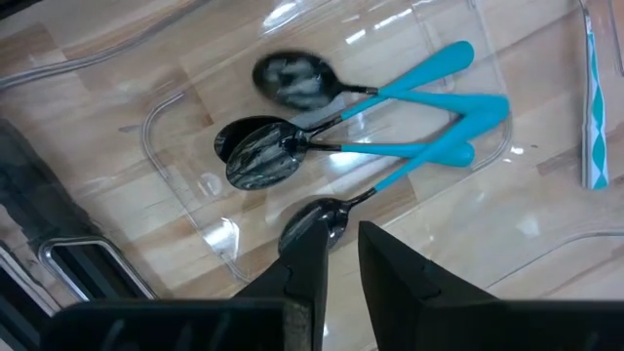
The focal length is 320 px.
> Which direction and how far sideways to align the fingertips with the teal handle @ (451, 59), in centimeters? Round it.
8 centimeters right
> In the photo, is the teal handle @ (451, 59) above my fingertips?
yes
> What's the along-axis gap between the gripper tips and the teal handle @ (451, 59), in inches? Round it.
5 inches
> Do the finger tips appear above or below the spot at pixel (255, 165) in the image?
below
